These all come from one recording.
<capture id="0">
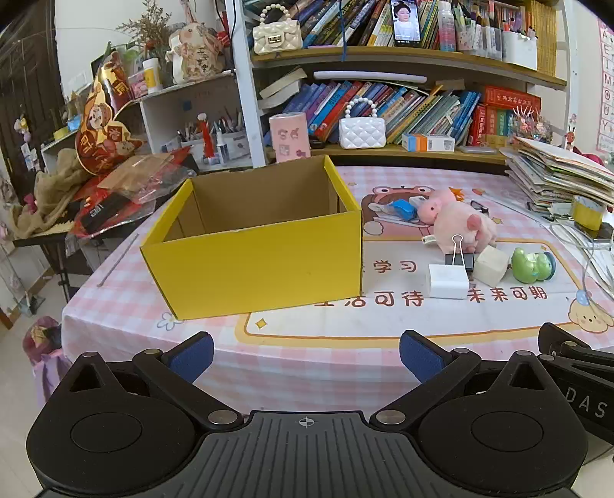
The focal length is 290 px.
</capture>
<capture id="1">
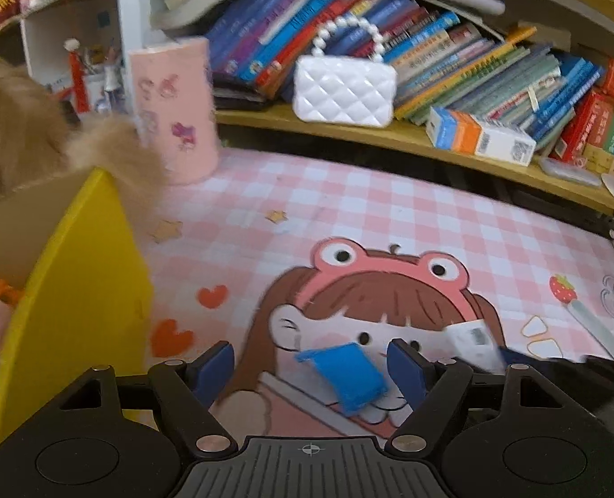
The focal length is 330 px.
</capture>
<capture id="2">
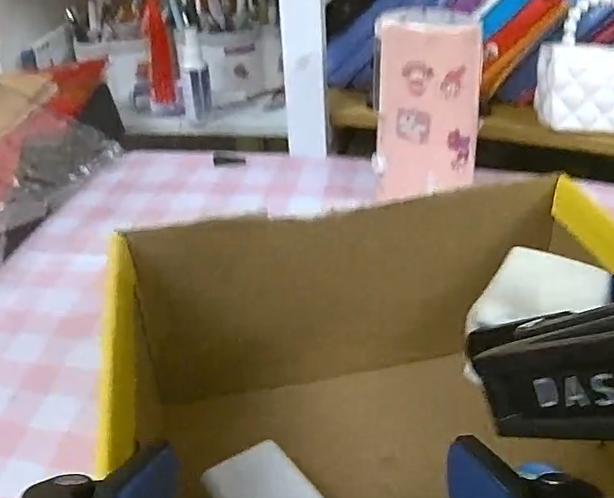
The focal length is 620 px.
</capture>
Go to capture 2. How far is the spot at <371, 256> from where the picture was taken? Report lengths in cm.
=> 32 centimetres
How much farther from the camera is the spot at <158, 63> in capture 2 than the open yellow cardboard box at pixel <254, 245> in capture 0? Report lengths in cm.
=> 32 centimetres
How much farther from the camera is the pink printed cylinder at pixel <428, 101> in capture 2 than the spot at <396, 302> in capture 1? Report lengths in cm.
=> 21 centimetres
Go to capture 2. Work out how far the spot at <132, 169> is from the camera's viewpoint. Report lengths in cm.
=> 61 centimetres
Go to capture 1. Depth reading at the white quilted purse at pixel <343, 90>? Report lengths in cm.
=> 37 centimetres
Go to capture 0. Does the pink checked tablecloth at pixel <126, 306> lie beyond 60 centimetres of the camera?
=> no
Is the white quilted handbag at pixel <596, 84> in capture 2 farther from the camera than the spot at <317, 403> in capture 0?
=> yes
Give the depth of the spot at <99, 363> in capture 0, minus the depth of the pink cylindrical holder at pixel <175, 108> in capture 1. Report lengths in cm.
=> -23 centimetres
